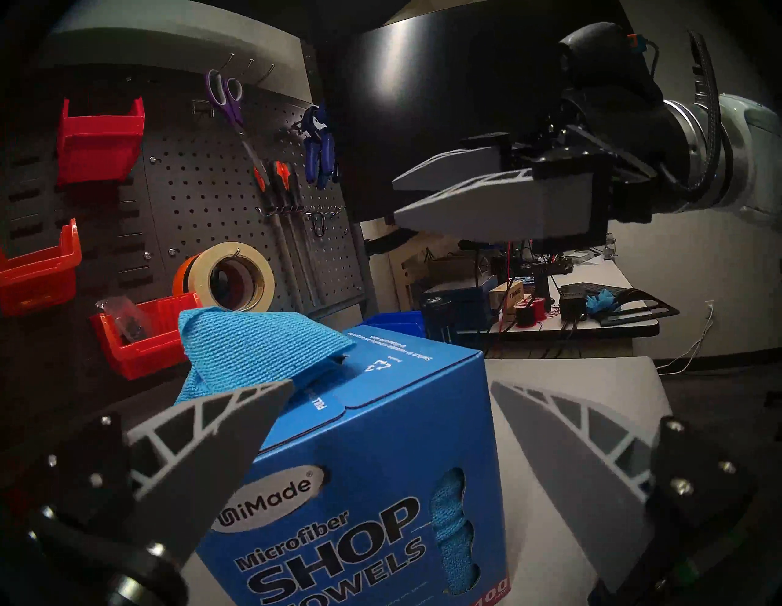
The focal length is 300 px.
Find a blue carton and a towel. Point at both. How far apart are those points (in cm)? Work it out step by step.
Blue carton: pixel (330, 518), depth: about 13.3 cm
Towel: pixel (234, 350), depth: about 14.4 cm
Offset in the image plane: about 9.5 cm
Depth offset = 14.4 - 13.3 = 1.1 cm
Total distance = sqrt(offset in the image plane^2 + depth offset^2) = sqrt(9.5^2 + 1.1^2) = 9.6 cm
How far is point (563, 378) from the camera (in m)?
0.56
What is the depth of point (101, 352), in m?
0.33
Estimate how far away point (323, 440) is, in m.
0.13
